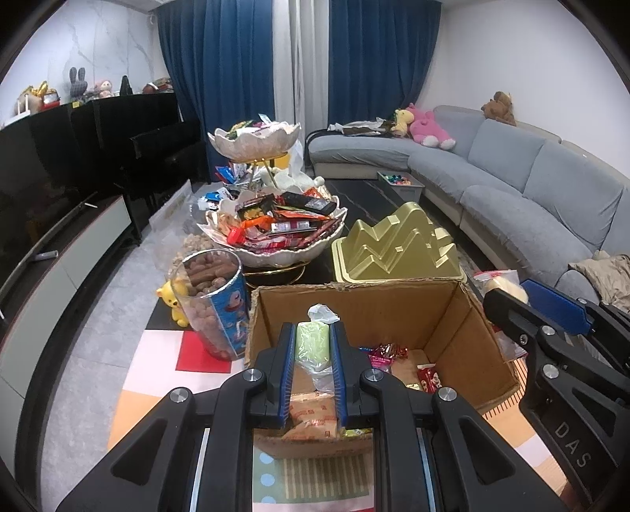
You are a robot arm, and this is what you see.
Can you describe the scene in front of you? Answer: I'm in a living room, with my gripper over a box of wrapped snacks on a low table. Behind it are a clear tub of brown nuggets or nuts and a tiered dish piled with packets. A sofa with plush toys runs along the right, with a dark TV and cabinet on the left and curtains at the back.
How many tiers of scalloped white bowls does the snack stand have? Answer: There are two tiers, one above the other.
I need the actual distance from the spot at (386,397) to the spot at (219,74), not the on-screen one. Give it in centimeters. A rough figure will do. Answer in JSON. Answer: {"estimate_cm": 264}
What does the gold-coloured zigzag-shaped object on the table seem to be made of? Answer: It looks like it's made of moulded plastic.
